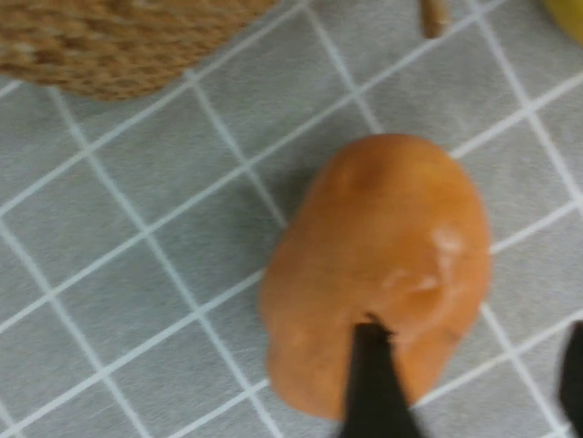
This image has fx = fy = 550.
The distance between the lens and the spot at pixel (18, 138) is 21 centimeters.
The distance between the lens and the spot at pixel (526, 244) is 21 centimeters.
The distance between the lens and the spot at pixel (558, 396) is 11 centimeters.
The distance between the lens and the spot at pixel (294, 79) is 21 centimeters.
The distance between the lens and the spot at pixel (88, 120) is 21 centimeters.
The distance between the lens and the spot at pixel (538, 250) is 21 centimeters.
